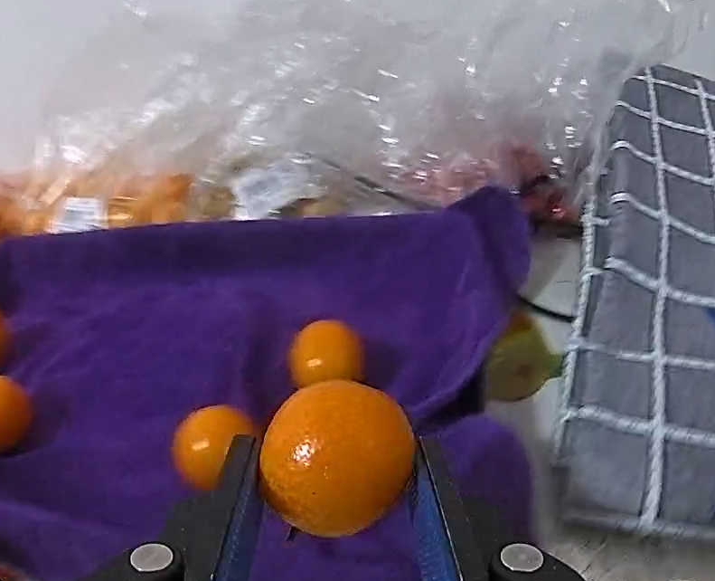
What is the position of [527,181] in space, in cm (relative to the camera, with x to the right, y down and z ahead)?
(10.5, -6.8, 33.0)

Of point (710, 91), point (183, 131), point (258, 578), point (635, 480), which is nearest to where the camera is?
point (258, 578)

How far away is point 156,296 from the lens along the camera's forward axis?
0.325m

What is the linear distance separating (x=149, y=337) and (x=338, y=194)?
0.143 meters

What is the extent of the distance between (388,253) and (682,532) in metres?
0.202

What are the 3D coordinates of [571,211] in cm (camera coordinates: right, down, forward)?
(12.2, -4.6, 30.0)

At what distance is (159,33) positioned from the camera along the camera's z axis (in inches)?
15.08

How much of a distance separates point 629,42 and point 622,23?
0.016 m

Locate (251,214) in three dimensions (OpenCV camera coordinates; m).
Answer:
(-0.067, -0.048, 0.349)

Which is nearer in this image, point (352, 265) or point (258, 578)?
point (258, 578)

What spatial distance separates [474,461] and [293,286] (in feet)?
0.552

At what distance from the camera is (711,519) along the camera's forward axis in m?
0.151

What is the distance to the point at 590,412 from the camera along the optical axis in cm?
19.3

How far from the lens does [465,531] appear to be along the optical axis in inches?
3.21

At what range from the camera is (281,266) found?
1.043 feet

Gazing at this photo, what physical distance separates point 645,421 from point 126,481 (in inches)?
8.38

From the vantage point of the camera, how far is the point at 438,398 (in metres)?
0.198

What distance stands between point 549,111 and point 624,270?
9.8 cm

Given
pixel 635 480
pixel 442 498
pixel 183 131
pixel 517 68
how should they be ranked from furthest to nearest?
pixel 183 131 > pixel 517 68 > pixel 635 480 > pixel 442 498

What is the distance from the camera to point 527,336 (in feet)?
0.890

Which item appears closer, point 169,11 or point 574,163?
point 574,163

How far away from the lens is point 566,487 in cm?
17.5

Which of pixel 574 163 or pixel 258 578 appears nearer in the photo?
pixel 258 578
